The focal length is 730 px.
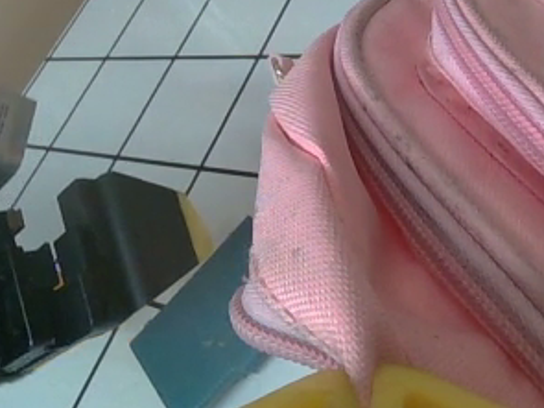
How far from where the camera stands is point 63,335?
12.12 inches

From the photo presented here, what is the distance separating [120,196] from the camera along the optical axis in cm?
31.5

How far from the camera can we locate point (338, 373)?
0.088 metres

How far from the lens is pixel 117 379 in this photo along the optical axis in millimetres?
470

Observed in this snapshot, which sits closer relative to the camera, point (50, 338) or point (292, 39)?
point (50, 338)

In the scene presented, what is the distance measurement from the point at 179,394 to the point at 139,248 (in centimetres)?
13.6

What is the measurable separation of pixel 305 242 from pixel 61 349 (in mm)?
229

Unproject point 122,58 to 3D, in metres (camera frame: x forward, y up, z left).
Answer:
(0.674, 0.134, 0.135)

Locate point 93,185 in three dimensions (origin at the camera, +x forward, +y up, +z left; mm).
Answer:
(316, 8, 74)

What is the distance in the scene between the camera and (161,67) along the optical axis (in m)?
0.629

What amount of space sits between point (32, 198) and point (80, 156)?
54 mm

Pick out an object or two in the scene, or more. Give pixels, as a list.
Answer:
- wallet (185, 342)

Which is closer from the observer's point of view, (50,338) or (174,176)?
(50,338)

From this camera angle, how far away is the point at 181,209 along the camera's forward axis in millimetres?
338

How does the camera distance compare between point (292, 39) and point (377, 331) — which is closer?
point (377, 331)

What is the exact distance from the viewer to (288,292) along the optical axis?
4.04 inches

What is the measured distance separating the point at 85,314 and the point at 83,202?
0.151ft

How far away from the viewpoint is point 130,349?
1.563 feet
